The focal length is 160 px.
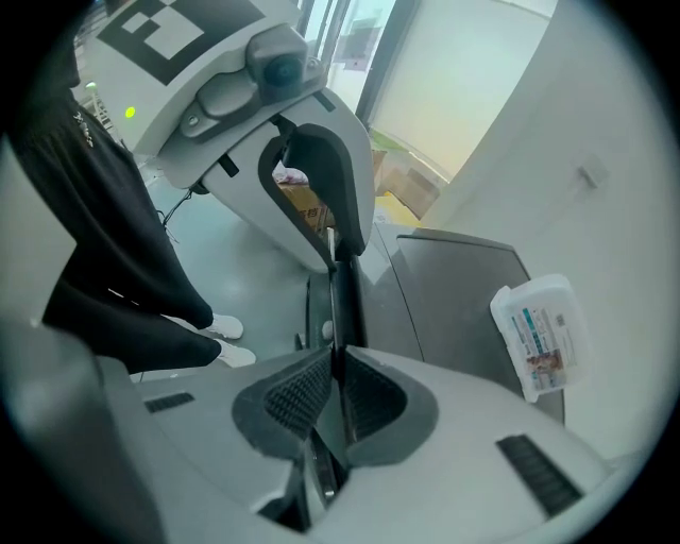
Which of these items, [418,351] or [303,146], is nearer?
[303,146]

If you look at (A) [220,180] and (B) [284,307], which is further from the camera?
(B) [284,307]

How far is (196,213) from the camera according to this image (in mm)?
1088

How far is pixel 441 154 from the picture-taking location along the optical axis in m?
0.732

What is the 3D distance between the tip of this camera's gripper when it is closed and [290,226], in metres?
0.083

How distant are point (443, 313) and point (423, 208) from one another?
4.201 feet

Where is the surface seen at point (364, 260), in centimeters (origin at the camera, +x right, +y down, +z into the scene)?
(2.2, -0.9, 14.4)

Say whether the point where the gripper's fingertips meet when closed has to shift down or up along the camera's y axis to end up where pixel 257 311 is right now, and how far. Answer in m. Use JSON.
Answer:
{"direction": "down", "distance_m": 0.193}

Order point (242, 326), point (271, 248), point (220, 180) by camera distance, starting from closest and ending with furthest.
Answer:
point (220, 180)
point (242, 326)
point (271, 248)

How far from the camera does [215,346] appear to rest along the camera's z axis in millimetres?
576

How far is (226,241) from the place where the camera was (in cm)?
103.4

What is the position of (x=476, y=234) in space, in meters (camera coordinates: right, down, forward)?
(0.568, -0.150, 0.541)

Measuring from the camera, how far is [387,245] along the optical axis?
6.30 inches

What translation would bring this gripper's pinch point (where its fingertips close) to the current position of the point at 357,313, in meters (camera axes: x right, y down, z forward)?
(0.021, -0.017, 0.022)

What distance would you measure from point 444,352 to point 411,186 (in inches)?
55.40

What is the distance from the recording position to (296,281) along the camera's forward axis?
3.382 feet

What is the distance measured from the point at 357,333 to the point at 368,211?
9.4 cm

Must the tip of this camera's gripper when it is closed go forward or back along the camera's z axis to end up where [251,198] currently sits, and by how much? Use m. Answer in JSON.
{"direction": "back", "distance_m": 0.032}

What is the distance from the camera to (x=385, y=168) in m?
1.159

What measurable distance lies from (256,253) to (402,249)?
3.617ft

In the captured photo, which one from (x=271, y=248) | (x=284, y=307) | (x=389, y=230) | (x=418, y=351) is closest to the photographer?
(x=418, y=351)

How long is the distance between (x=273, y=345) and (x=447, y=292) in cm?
90.6

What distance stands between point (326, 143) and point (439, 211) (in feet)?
2.477

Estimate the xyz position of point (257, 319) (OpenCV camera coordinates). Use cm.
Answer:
(-48.0, 28.5, 84.9)

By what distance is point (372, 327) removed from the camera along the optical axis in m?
0.113

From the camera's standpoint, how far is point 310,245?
9.9 cm

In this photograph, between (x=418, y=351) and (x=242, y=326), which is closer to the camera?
(x=418, y=351)
